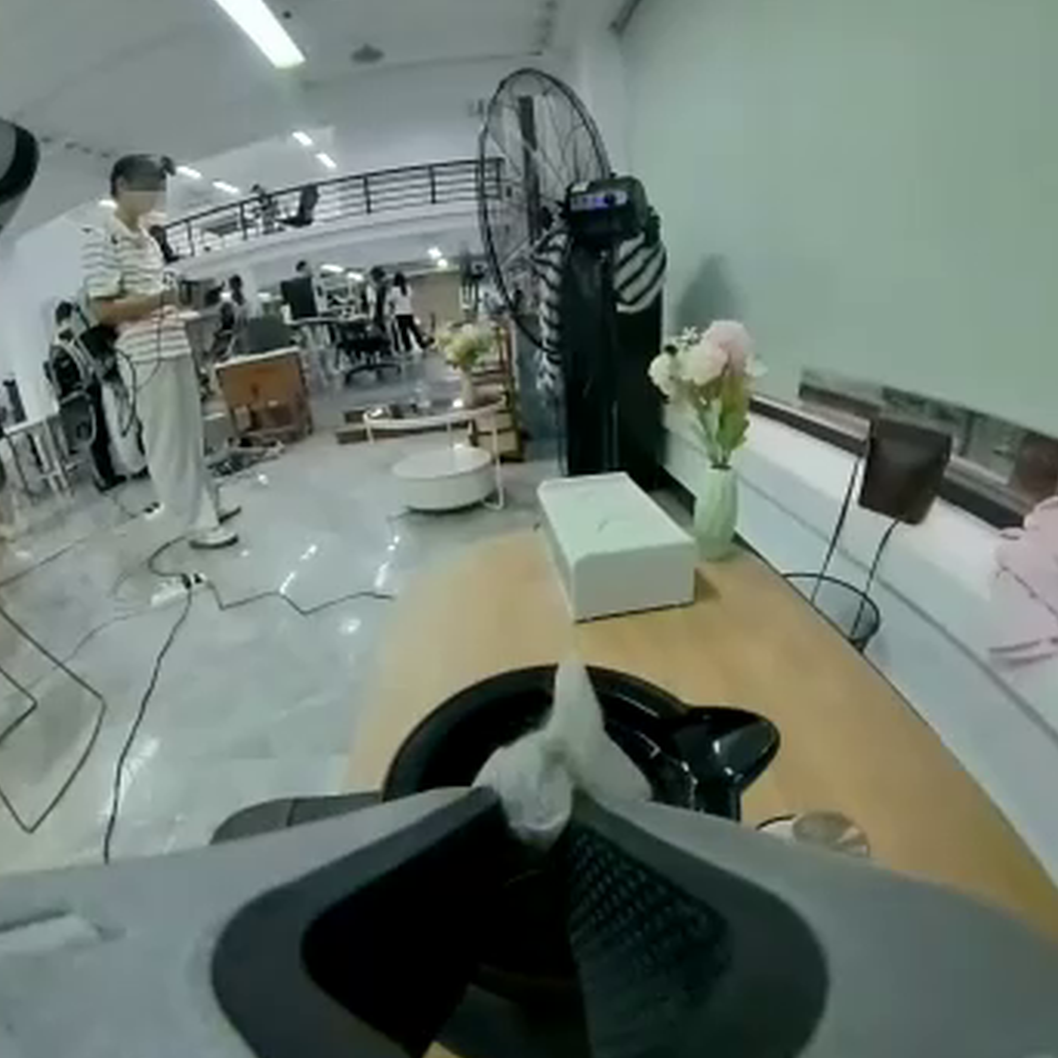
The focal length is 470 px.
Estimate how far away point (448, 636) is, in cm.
51.2
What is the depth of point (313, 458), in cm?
317.8
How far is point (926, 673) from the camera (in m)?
0.743
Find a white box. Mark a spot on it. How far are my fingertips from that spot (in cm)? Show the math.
Where the fingertips would meet: at (518, 784), depth ~ 10.7 cm
White box: at (624, 553), depth ~ 49.7 cm
Forward = object depth - fingertip depth = 49.7 - 10.7 = 39.0 cm
Right of the fingertips ~ 8.9 cm
Down from the fingertips ~ -6.4 cm
Distance = sqrt(forward**2 + right**2 + down**2) = sqrt(39.0**2 + 8.9**2 + (-6.4)**2) = 40.5 cm
